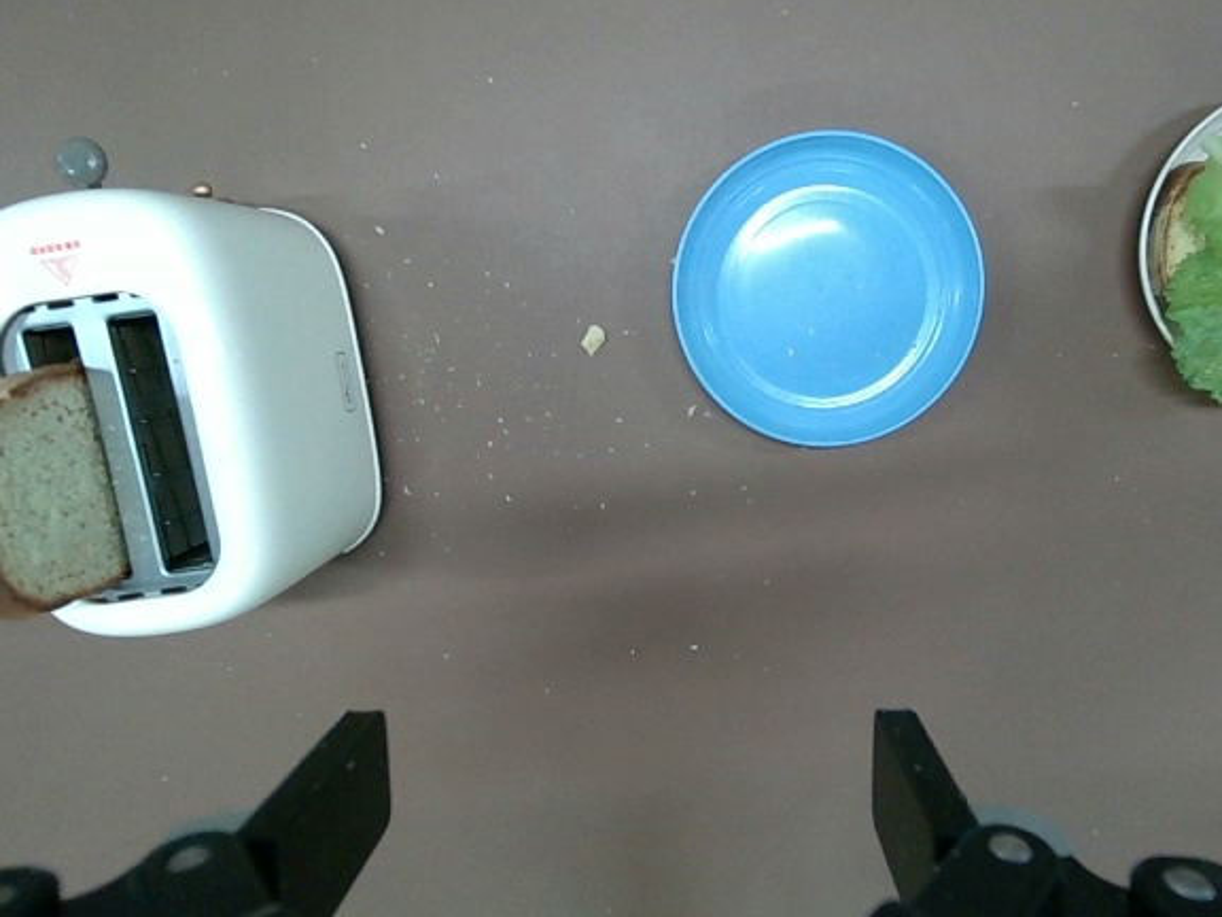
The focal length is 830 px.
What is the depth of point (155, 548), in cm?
40.9
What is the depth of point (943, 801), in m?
0.116
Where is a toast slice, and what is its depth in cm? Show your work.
Location: (64, 550)
Opposite edges: (64, 364), (64, 603)
Size in pixels = 603 - 364 = 239 px
Physical size ≈ 11.3 cm
Depth = focal length * physical size / size in pixels = 830 * 11.3 / 239 = 39.2 cm
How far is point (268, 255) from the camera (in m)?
0.447
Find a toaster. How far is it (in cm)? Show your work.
Location: (204, 313)
Opposite edges: (146, 191), (231, 616)
Size in pixels = sqrt((231 - 146)^2 + (616 - 191)^2) = 433 px
Physical size ≈ 21.1 cm
Depth = focal length * physical size / size in pixels = 830 * 21.1 / 433 = 40.4 cm
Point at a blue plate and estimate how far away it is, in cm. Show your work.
Location: (828, 268)
Opposite edges: (828, 132), (828, 444)
Size in pixels = 444 - 132 = 312 px
Physical size ≈ 19.9 cm
Depth = focal length * physical size / size in pixels = 830 * 19.9 / 312 = 52.9 cm
